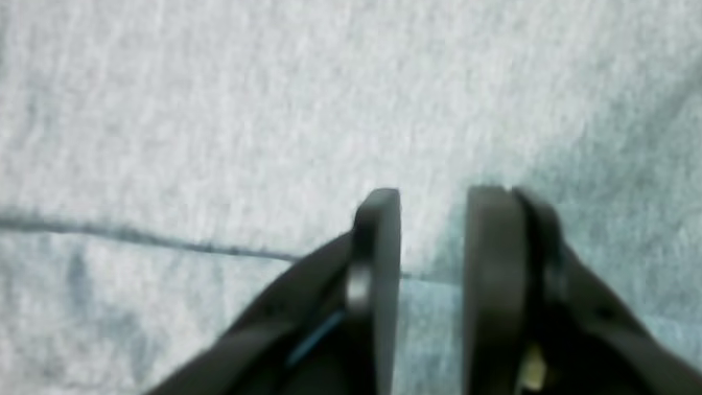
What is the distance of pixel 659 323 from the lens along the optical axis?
8.09 inches

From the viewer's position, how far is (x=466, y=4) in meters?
0.204

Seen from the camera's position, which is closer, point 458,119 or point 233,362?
point 233,362

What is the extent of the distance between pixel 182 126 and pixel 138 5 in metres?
0.038

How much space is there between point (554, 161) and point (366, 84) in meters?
0.075

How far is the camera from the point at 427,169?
20.3cm

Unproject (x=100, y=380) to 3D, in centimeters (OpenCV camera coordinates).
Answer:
(-7.8, 5.9, 19.3)

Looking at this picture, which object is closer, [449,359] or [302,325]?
[302,325]

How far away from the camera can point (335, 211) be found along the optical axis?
0.655ft

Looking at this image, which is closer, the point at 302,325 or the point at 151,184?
the point at 302,325

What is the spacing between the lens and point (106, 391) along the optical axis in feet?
0.632

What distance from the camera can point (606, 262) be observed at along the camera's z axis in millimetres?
208

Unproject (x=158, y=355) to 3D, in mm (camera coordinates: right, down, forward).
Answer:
(-61, 52, 193)

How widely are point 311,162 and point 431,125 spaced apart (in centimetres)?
4.4

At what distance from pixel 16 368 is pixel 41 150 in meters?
0.067

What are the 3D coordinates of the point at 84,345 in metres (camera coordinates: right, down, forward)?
(-0.082, 0.047, 0.192)

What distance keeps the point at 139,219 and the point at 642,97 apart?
0.186 meters

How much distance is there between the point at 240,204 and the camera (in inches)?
7.76

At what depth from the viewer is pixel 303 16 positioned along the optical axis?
0.199m

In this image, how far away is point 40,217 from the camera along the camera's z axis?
193 mm

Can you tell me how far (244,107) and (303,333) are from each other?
127mm
